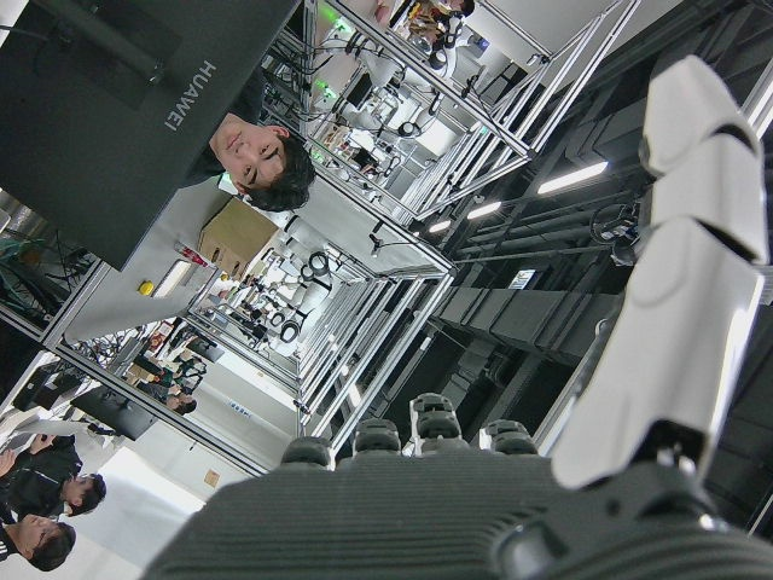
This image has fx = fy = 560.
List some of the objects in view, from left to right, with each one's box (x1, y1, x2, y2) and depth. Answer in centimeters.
- black Huawei monitor: [0, 0, 298, 269], 78.4 cm
- metal frame: [0, 261, 267, 475], 214.7 cm

